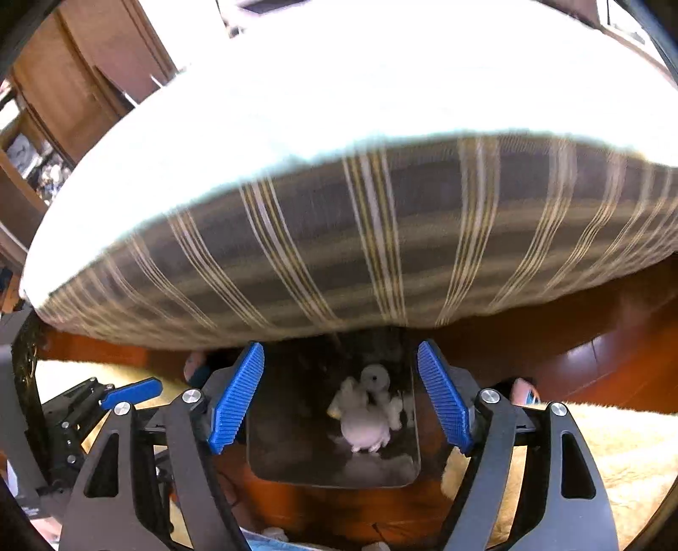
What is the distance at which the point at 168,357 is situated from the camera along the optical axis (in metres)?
0.53

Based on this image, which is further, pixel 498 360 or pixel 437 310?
pixel 498 360

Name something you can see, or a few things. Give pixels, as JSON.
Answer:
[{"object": "wooden cabinet", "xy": [85, 76]}]

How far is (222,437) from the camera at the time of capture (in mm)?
62

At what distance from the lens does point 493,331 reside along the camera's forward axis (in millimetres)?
396

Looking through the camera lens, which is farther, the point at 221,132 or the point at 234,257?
the point at 234,257

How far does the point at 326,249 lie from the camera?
0.09 metres

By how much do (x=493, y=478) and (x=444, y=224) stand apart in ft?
0.25

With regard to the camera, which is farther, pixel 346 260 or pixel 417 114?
pixel 346 260

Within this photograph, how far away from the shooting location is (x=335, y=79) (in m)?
0.06

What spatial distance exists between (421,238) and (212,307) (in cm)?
10.7

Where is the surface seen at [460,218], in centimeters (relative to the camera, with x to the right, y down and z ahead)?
(4.1, -2.0, 7.9)

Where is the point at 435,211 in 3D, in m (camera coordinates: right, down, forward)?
(0.031, -0.022, 0.078)

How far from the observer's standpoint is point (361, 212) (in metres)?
0.08

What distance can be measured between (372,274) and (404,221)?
0.03 m

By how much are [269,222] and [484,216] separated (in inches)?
2.89

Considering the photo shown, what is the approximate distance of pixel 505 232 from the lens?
0.08 m

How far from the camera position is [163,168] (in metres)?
0.08
